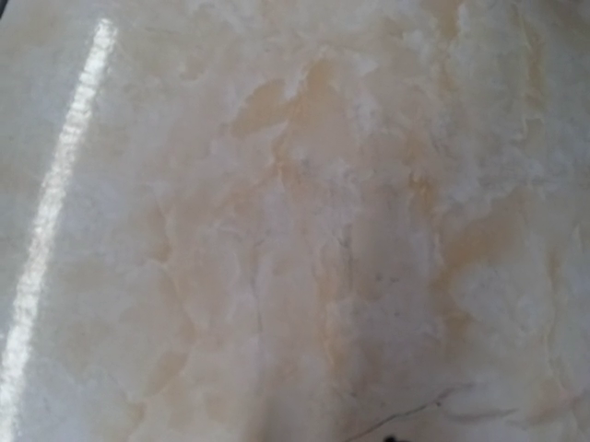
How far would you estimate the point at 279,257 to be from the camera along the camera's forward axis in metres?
0.17

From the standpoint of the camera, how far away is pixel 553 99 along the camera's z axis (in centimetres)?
21.1

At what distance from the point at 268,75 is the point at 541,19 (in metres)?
0.15

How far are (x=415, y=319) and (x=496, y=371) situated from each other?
45mm

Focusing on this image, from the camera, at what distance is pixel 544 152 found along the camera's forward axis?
0.20 metres

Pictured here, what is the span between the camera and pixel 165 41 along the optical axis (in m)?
0.17

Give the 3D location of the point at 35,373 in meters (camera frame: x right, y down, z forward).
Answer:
(-0.086, 0.051, 0.143)

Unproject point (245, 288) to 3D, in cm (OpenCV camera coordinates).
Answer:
(-1.6, 2.4, 16.4)

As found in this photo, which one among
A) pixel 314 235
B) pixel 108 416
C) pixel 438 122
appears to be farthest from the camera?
pixel 438 122

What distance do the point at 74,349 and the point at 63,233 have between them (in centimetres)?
4.0

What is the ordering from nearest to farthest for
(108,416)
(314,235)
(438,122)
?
(108,416) → (314,235) → (438,122)

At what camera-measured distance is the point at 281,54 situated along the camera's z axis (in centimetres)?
18.1

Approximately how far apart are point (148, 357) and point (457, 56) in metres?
0.18

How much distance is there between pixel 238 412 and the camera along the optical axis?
156 mm

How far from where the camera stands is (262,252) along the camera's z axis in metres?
0.17

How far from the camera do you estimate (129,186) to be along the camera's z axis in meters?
0.16

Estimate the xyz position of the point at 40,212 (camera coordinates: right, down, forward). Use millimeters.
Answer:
(-87, -3, 152)

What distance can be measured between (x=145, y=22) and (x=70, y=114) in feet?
0.15

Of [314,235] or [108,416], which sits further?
[314,235]

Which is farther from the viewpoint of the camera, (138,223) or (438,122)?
(438,122)

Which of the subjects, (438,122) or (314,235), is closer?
(314,235)

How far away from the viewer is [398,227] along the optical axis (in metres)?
0.18

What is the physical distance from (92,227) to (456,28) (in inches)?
7.07
